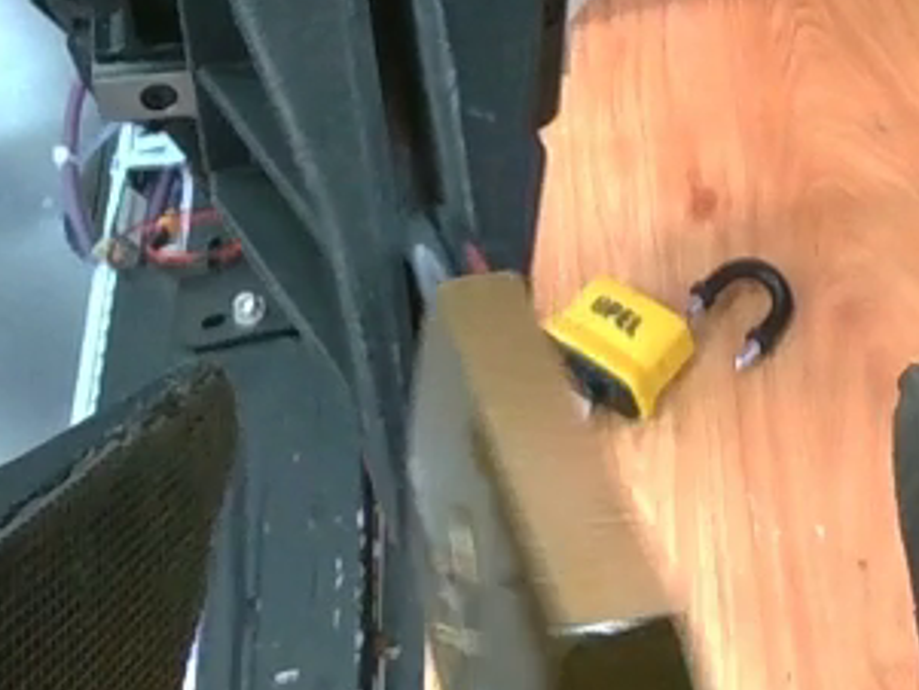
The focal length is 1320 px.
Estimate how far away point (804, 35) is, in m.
0.56
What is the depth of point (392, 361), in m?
0.16
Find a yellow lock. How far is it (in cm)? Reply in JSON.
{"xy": [618, 331], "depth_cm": 46.6}
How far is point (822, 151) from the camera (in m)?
0.52
